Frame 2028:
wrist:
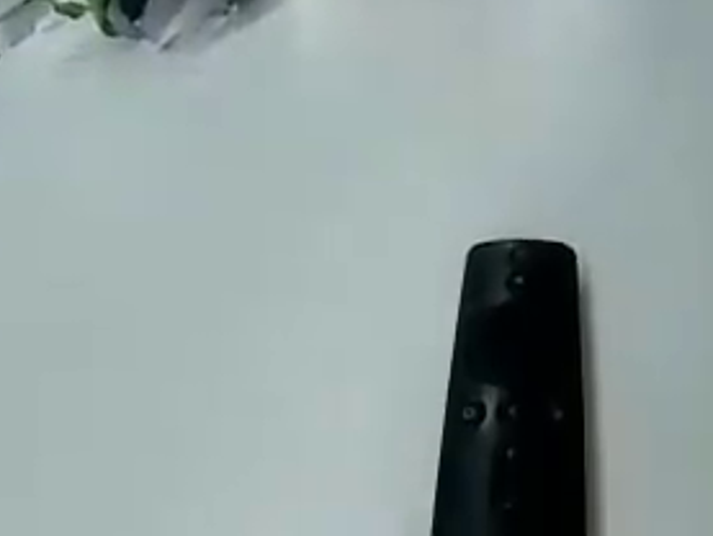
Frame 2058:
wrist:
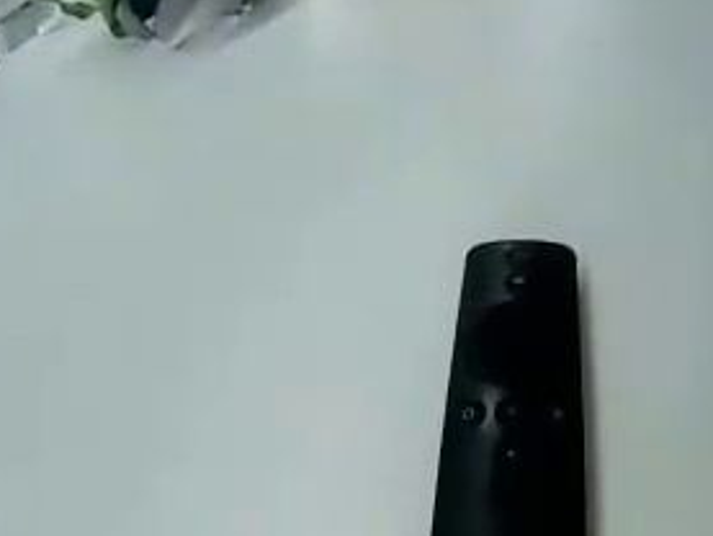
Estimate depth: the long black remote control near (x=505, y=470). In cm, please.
About 11.5cm
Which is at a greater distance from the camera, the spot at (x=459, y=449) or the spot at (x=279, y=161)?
The spot at (x=279, y=161)
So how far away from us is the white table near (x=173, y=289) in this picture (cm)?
About 22.8cm
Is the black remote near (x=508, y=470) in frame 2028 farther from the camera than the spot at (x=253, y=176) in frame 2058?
No
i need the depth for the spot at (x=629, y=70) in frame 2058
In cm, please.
About 27.7cm
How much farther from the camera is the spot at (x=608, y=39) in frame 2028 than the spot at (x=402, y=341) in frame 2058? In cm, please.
12.4cm
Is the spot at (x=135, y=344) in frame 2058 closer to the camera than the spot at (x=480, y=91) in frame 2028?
Yes
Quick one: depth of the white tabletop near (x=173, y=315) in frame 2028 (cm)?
About 21.6cm
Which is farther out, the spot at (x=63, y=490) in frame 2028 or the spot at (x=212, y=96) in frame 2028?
The spot at (x=212, y=96) in frame 2028
